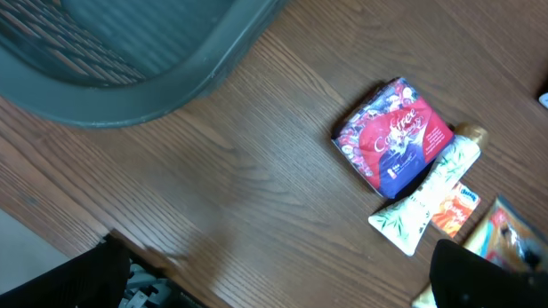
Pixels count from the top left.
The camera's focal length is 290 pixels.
<question>Figure out the depth difference between the spot at pixel <427, 130> and the closer spot at pixel <105, 117>
(in cm)</question>
<answer>20.8</answer>
<question>I'd like the distance from the camera to the spot at pixel <430, 96>. (in cm)</question>
<answer>44.7</answer>
<question>The spot at pixel <478, 167> is how far from the camera? (in cm)</question>
<answer>46.2</answer>
